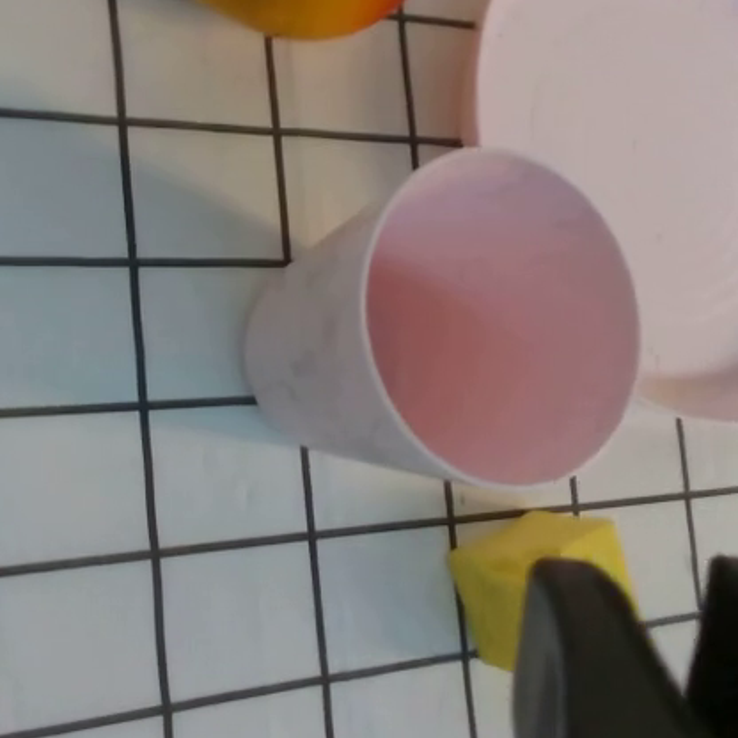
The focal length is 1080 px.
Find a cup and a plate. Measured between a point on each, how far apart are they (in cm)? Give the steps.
Cup: at (451, 337), depth: about 30.0 cm
Plate: at (641, 66), depth: about 37.5 cm
Offset in the image plane: about 12.4 cm
Depth offset = 37.5 - 30.0 = 7.5 cm
Distance = sqrt(offset in the image plane^2 + depth offset^2) = sqrt(12.4^2 + 7.5^2) = 14.5 cm
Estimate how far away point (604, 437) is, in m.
0.235
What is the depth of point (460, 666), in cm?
31.9
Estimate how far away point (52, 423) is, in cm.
27.8
